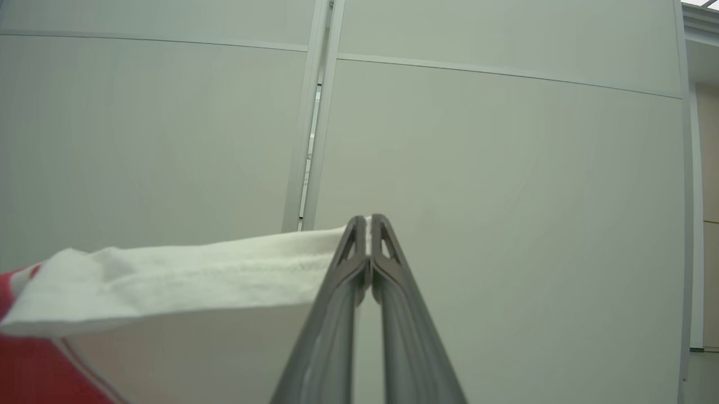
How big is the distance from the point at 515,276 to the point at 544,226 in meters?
0.143

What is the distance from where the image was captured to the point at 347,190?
70.4 cm

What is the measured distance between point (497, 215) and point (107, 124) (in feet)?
3.433

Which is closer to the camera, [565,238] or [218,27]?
[565,238]

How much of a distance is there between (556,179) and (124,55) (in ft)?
3.913

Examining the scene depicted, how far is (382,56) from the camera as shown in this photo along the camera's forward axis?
2.305ft

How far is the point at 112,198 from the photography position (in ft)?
2.270

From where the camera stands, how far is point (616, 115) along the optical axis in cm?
67.2

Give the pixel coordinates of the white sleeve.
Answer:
[185,269]

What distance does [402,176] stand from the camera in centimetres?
70.1

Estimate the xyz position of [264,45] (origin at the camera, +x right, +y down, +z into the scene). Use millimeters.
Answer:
(-251, -416, 730)

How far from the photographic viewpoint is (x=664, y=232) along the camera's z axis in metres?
0.659

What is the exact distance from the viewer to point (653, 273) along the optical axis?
25.85 inches

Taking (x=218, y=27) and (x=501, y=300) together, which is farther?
(x=218, y=27)

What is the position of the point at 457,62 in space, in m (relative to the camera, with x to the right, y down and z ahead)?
(0.249, -0.351, 0.692)

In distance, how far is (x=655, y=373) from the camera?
64.1cm

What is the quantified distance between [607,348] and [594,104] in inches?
23.90
